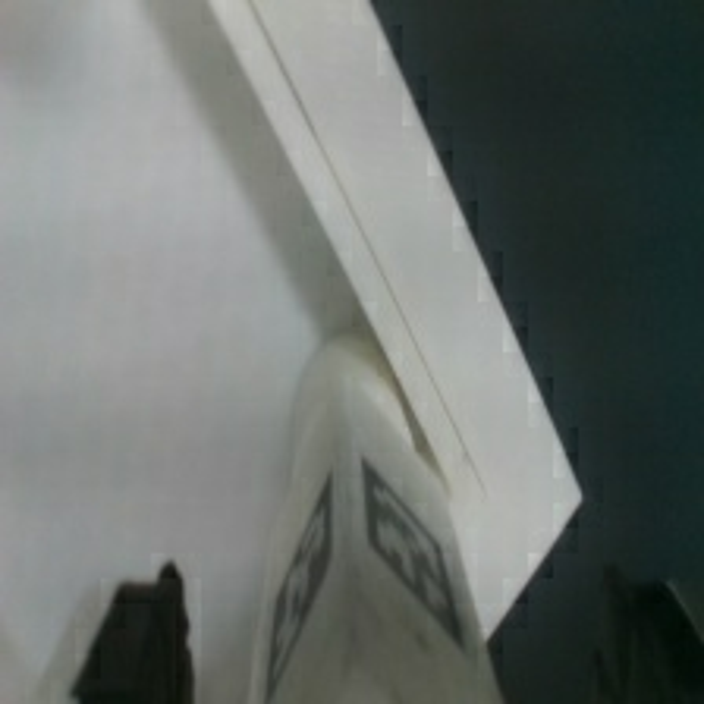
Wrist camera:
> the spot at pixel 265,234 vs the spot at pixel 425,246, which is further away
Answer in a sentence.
For the spot at pixel 265,234 versus the spot at pixel 425,246, the deeper object is the spot at pixel 265,234.
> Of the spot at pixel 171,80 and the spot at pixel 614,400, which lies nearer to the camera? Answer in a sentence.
Looking at the spot at pixel 171,80 and the spot at pixel 614,400, the camera sits closer to the spot at pixel 171,80.
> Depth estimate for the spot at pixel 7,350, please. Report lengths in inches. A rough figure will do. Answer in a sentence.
The spot at pixel 7,350 lies at roughly 6 in from the camera.
